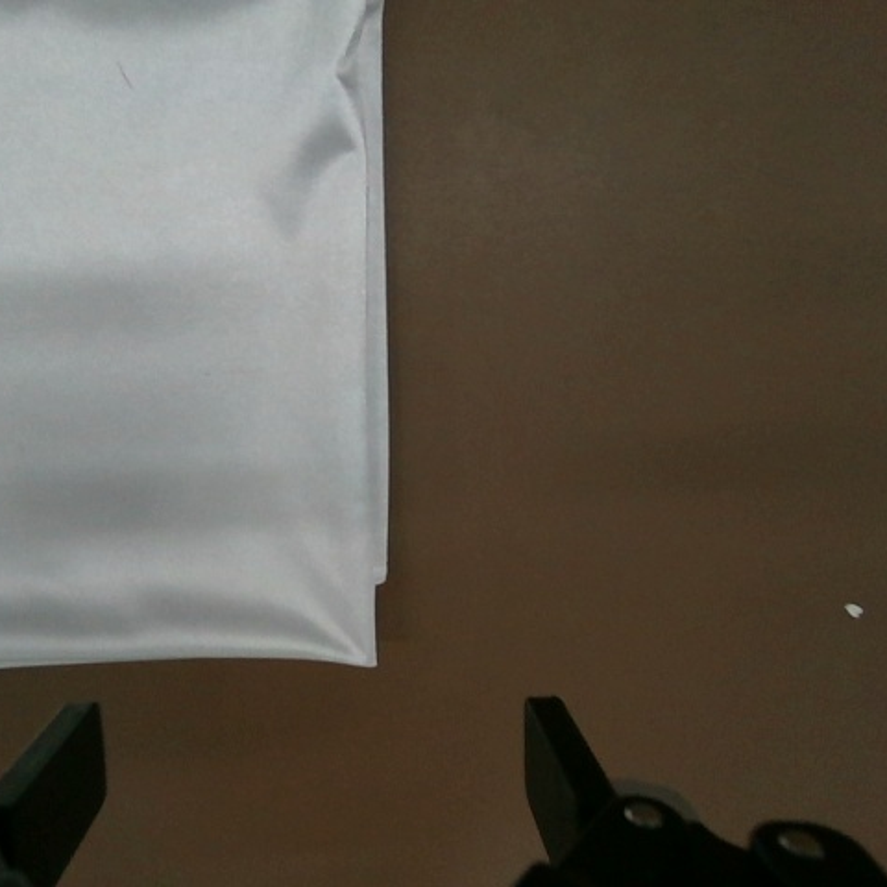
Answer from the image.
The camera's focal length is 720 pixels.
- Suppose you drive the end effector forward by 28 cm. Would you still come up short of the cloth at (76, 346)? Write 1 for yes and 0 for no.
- 0
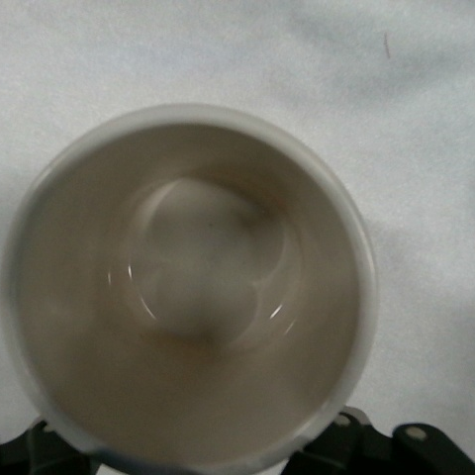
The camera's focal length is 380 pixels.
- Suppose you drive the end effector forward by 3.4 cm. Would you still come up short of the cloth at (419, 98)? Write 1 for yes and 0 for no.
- 0
